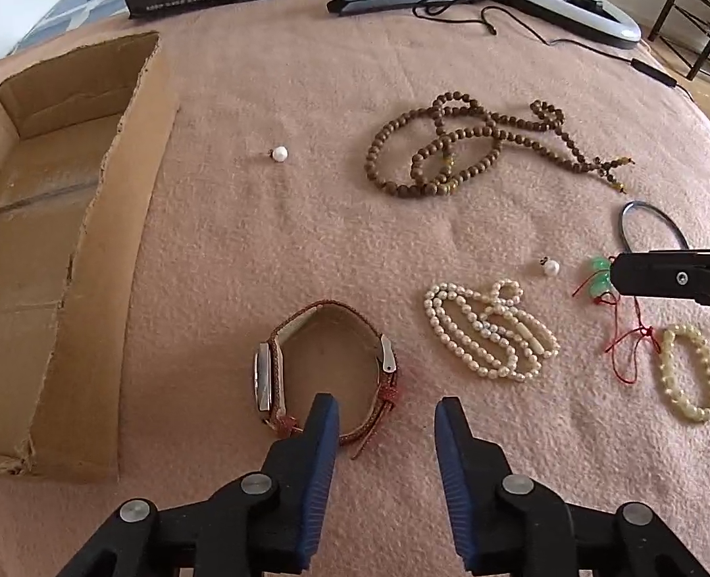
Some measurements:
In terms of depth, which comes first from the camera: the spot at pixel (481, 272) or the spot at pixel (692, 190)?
The spot at pixel (481, 272) is the nearer one.
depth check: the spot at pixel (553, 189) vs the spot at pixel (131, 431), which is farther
The spot at pixel (553, 189).
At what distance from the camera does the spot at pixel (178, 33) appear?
It's roughly 31.1 centimeters from the lens.
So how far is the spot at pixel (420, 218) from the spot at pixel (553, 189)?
Somewhere around 9.6 centimeters.
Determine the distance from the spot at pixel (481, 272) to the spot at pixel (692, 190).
Best guess: 24.1 centimeters.
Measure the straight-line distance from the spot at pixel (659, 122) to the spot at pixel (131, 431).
About 48.1 centimeters, straight-line.
